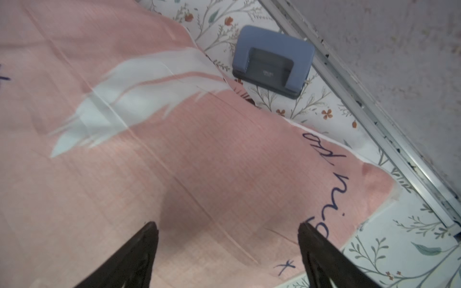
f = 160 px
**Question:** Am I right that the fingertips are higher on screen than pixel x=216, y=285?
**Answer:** yes

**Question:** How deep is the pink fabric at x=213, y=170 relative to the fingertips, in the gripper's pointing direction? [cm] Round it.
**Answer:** 3

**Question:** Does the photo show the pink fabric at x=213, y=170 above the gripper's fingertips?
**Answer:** yes

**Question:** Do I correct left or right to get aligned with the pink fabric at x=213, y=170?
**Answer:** left

